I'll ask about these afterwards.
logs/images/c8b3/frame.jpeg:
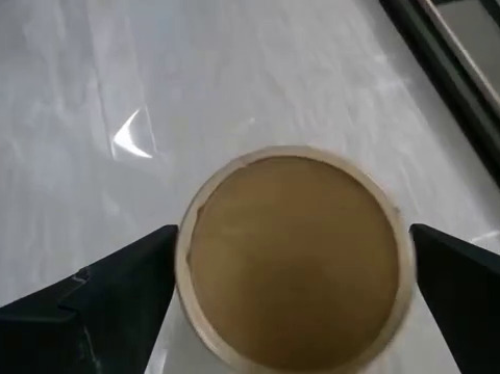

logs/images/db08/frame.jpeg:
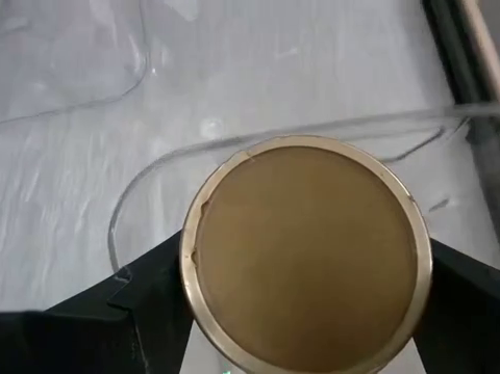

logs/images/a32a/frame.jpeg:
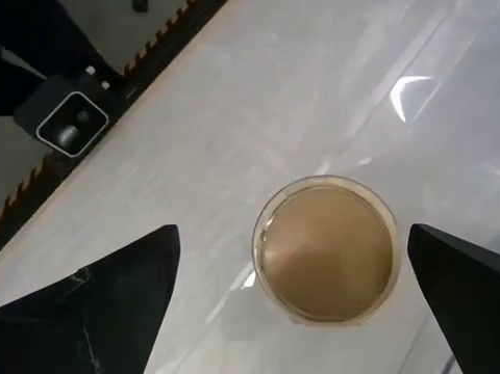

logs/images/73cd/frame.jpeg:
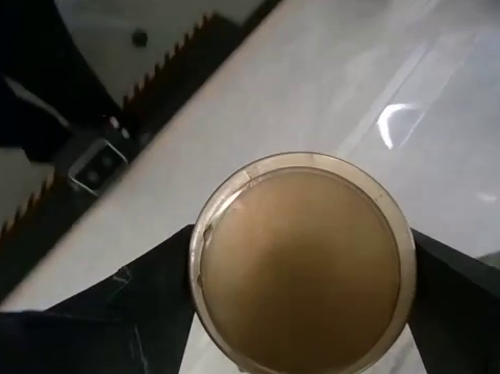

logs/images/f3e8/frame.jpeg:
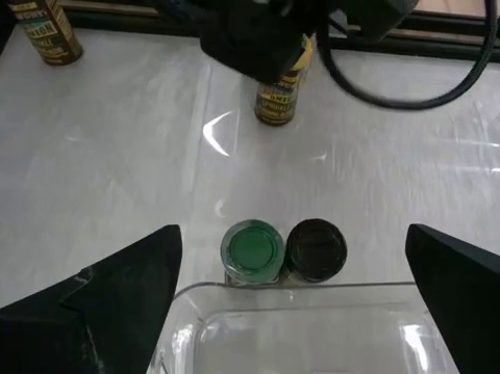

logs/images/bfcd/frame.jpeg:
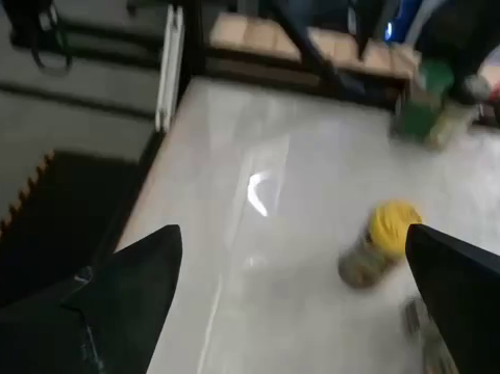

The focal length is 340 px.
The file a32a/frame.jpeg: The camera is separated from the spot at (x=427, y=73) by 0.272 metres.
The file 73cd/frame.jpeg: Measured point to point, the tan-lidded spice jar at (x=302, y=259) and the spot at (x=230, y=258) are 0.018 metres apart.
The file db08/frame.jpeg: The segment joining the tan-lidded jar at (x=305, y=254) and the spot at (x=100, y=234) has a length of 0.184 metres.
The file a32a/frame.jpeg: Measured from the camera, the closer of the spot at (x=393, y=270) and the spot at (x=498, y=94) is the spot at (x=393, y=270).
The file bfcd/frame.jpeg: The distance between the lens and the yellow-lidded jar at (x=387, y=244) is 0.265 metres.
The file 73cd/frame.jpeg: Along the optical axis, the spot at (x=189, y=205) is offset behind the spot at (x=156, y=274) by 0.244 metres.
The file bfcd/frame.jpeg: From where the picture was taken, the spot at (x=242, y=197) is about 0.410 metres away.
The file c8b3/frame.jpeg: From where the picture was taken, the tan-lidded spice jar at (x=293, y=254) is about 0.095 metres away.
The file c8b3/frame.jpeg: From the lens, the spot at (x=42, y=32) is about 0.259 metres away.
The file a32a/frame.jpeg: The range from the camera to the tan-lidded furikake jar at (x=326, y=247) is 0.133 metres.
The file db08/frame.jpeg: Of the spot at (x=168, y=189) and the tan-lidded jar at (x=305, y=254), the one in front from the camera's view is the tan-lidded jar at (x=305, y=254).
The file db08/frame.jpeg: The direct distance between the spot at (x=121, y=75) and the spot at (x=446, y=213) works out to 0.251 metres.
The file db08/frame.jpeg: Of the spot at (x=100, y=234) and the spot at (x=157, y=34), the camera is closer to the spot at (x=100, y=234).
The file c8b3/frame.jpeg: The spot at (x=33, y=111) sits 0.233 metres from the camera.
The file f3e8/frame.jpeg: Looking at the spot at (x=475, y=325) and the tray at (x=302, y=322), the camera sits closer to the spot at (x=475, y=325).
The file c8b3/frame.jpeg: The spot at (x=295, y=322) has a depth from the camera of 0.089 metres.
